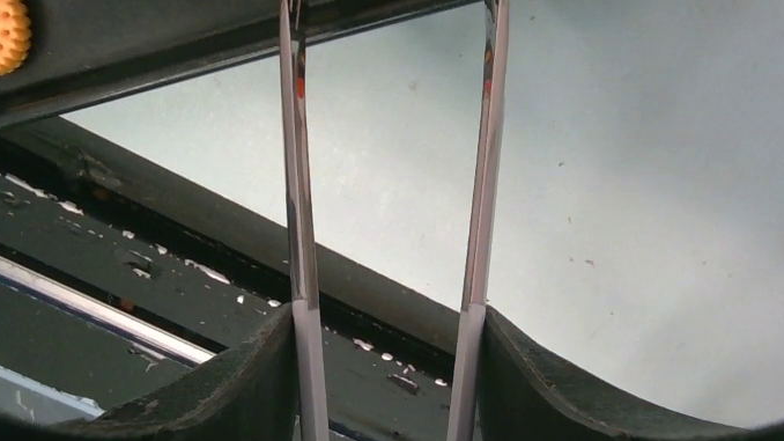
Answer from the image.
[request] From the middle of the image, which direction, right or left, should a sideways sweep go so that it reaches the border having never met the tray seen at (x=128, y=36)?
[reply] right
[request] Rotate the picture 90 degrees anticlockwise: which edge, bottom or top, is the tray seen at (x=128, y=36) now closer to?
[reply] bottom
